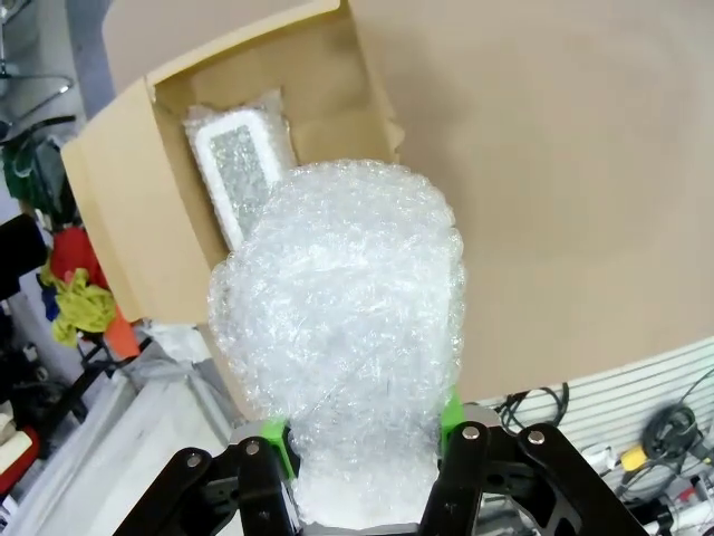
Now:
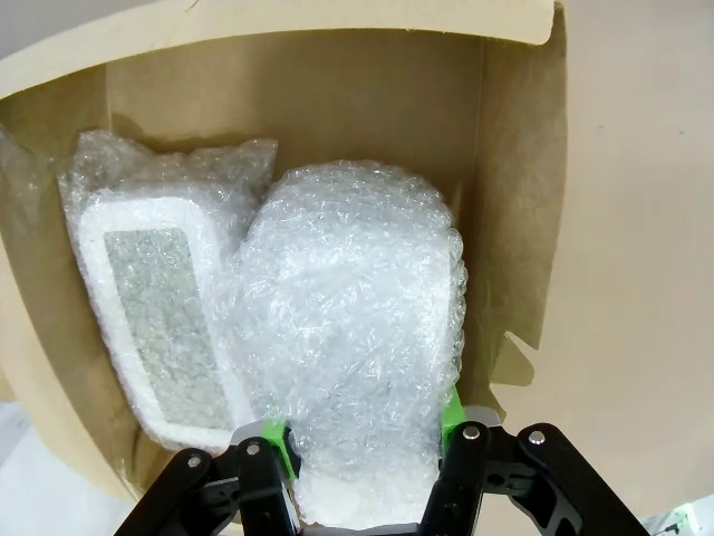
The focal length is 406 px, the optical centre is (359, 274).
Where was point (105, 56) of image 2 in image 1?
[209, 54]
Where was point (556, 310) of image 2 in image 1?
[455, 139]
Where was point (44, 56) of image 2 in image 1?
[182, 60]
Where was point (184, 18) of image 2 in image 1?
[234, 37]
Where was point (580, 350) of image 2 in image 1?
[487, 162]
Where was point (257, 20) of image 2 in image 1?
[256, 32]
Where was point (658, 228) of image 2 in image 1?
[497, 73]
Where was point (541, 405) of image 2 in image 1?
[484, 212]
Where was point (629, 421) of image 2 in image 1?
[569, 220]
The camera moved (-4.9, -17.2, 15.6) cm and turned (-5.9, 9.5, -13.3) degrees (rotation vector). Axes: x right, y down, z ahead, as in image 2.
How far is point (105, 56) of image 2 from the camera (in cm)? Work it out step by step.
In image 1: (209, 54)
Lens distortion: too large to triangulate
Estimated depth ≈ 8.0 cm
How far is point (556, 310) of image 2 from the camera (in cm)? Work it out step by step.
In image 1: (455, 139)
Lens distortion: too large to triangulate
Estimated depth ≈ 21.6 cm
